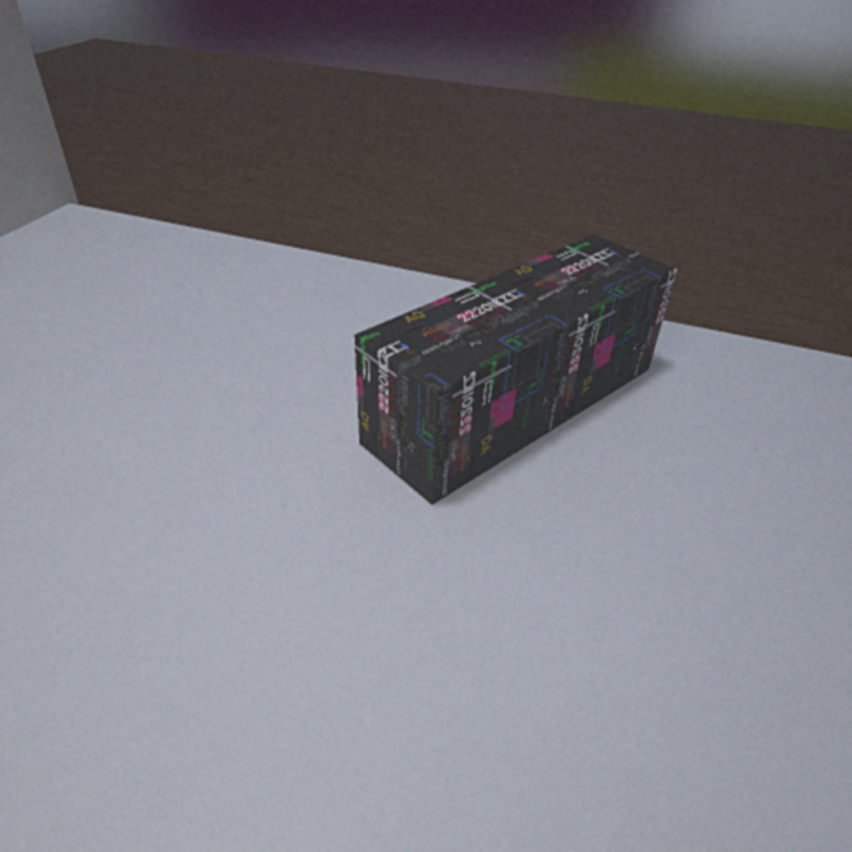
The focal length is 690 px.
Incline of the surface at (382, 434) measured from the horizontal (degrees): 90
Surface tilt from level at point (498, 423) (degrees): 90
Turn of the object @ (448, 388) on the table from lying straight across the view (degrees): 41
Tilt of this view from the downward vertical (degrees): 50
